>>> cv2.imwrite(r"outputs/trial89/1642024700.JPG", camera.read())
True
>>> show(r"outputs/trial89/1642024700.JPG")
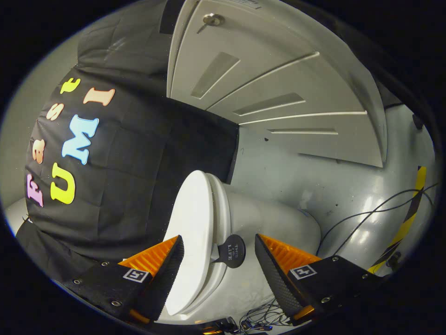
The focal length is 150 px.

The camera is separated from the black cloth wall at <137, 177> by 94.5 centimeters.
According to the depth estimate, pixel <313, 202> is 52.4 centimeters from the camera.
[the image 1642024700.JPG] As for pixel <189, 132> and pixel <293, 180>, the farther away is pixel <189, 132>.
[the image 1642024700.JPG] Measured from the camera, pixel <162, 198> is 102.1 centimeters away.
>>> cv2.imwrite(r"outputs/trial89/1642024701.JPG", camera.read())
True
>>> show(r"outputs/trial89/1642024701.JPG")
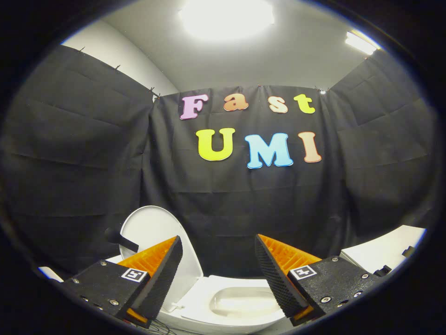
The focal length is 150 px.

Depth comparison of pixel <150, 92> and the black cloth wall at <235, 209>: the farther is pixel <150, 92>.
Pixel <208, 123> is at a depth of 119.1 centimeters.
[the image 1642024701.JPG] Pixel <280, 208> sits 105.9 centimeters from the camera.
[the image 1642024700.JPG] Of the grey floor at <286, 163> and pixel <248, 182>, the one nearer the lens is the grey floor at <286, 163>.
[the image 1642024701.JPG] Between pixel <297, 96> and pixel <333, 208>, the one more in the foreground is pixel <333, 208>.
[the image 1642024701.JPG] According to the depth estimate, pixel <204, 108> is 121.9 centimeters from the camera.
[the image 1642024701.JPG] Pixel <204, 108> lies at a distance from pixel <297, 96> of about 91.1 centimeters.
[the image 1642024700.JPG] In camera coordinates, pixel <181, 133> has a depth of 111.4 centimeters.
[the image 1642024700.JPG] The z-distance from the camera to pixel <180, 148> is 110.5 centimeters.
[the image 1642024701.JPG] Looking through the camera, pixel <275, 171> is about 110.6 centimeters away.
